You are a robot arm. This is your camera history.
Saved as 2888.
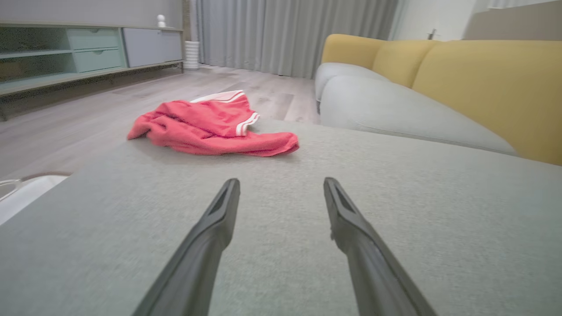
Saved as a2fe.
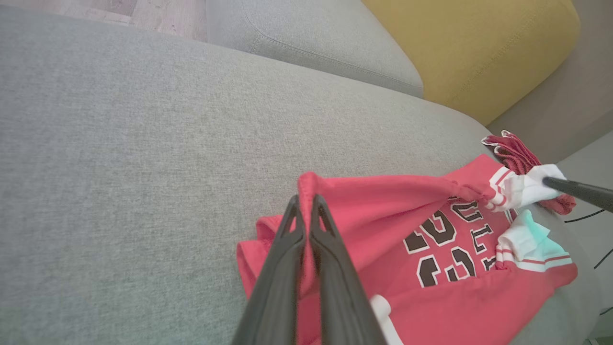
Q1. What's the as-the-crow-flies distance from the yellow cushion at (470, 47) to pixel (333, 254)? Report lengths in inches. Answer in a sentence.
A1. The estimated distance from pixel (333, 254) to the yellow cushion at (470, 47) is 31.8 in.

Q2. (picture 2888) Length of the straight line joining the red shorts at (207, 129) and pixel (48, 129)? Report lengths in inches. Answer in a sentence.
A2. Measured point to point, the red shorts at (207, 129) and pixel (48, 129) are 53.5 in apart.

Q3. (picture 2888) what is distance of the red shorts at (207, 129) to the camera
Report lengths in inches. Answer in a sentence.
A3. The range from the camera to the red shorts at (207, 129) is 13.6 in.

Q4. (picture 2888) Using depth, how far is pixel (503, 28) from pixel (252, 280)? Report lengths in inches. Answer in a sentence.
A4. The 3D distance between pixel (503, 28) and pixel (252, 280) comes to 73.4 in.

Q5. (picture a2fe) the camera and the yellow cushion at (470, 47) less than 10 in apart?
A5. no

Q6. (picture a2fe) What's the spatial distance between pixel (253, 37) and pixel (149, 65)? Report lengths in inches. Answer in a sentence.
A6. The vector from pixel (253, 37) to pixel (149, 65) has a length of 11.6 in.

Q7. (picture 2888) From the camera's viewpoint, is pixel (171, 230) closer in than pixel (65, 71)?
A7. yes

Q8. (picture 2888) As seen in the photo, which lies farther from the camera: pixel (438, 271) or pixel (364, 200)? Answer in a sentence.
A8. Of the pair pixel (438, 271) and pixel (364, 200), the one farther out is pixel (364, 200).

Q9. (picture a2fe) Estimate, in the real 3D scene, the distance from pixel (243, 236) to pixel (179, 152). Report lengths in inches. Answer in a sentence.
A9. A straight line from pixel (243, 236) to pixel (179, 152) would be 3.1 in long.

